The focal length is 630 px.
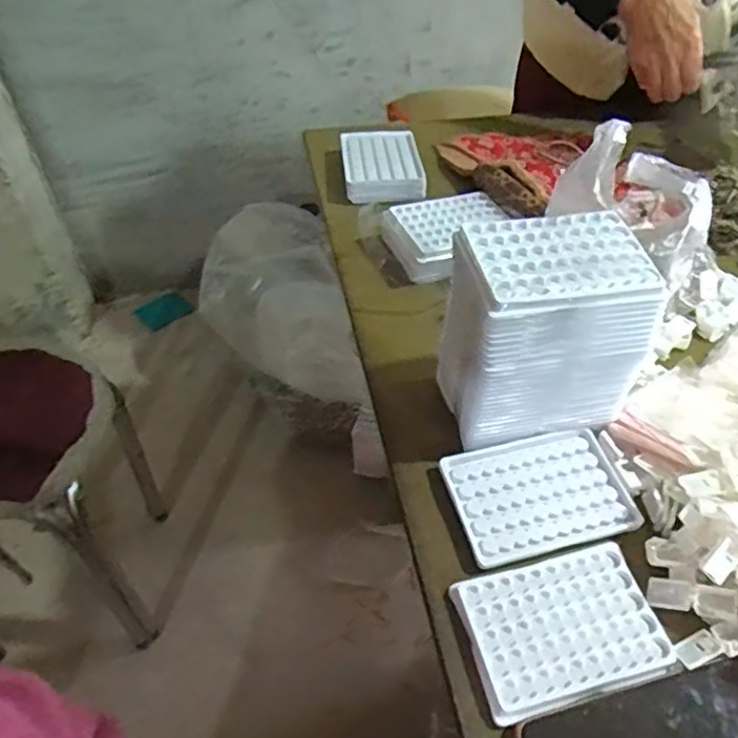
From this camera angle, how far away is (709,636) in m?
0.39

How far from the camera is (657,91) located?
771 millimetres

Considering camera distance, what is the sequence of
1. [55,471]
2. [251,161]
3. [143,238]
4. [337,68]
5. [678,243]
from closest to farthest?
1. [678,243]
2. [55,471]
3. [337,68]
4. [251,161]
5. [143,238]

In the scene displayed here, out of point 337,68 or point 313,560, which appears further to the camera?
point 337,68

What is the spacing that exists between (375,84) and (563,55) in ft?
2.48

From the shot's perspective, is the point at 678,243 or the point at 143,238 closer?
the point at 678,243

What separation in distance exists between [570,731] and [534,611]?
74 millimetres

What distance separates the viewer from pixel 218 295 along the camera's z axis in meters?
1.36

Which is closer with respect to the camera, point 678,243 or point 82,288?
point 678,243

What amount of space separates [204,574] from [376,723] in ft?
1.49

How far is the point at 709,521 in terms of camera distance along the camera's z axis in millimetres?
416

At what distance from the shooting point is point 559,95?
3.028ft

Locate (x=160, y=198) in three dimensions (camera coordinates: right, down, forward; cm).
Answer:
(-55.9, -45.4, 175.0)

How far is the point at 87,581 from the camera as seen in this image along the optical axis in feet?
3.93

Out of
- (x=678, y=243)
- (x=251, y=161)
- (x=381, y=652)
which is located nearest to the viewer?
(x=678, y=243)

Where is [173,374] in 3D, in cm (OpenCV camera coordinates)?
(-49.9, 1.6, 164.5)

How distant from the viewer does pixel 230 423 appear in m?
1.44

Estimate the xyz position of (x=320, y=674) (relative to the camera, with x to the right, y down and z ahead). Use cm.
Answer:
(-8.5, 53.7, 108.7)

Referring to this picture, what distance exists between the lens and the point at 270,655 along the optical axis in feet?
3.71

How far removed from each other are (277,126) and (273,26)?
0.23 m

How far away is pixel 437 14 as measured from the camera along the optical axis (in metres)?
1.42

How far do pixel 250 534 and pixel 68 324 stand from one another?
780 mm

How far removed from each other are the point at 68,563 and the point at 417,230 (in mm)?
971
